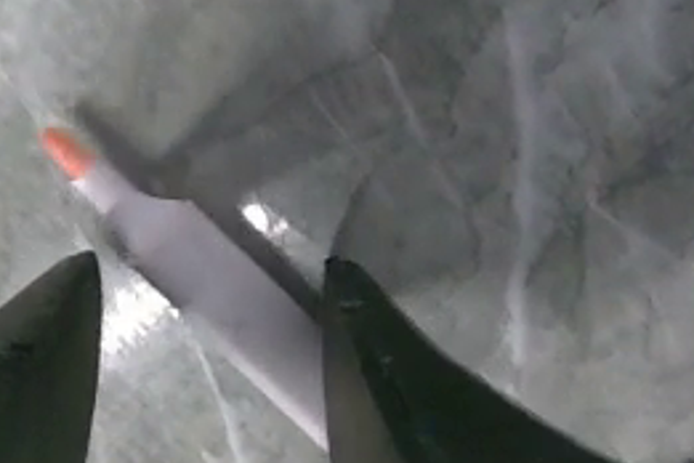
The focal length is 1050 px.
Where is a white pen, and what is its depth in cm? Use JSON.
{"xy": [203, 272], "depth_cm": 15.1}
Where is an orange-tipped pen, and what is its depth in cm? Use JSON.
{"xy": [73, 158], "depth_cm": 15.0}
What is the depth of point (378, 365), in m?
0.101
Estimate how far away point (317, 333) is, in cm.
15.6
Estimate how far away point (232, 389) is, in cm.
16.5
